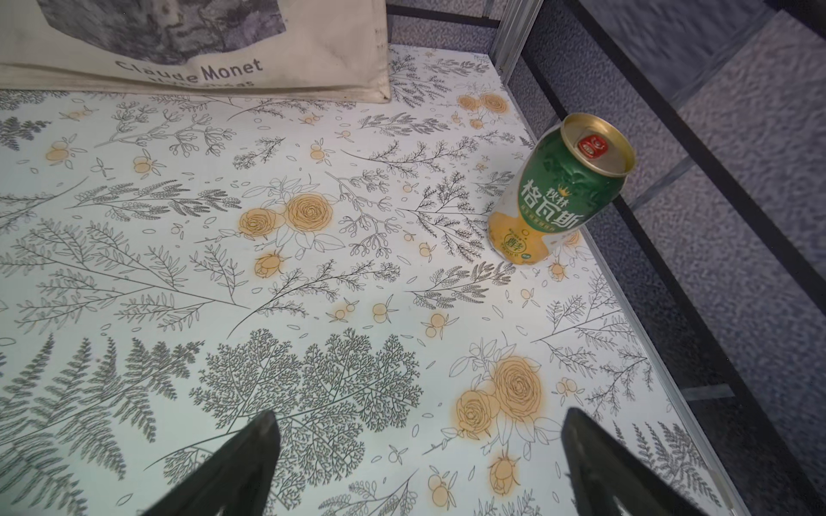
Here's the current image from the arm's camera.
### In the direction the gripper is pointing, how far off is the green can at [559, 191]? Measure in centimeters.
13.3 cm

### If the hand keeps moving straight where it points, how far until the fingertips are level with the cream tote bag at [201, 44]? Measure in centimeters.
21.1 cm

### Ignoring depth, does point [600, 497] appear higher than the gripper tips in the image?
no

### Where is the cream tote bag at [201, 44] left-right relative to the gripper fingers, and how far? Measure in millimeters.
174 mm to the left

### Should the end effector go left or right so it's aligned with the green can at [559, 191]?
right

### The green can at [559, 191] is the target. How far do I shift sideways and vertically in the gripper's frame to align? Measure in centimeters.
9.5 cm to the right, 3.9 cm up

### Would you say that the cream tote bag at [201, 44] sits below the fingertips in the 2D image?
no

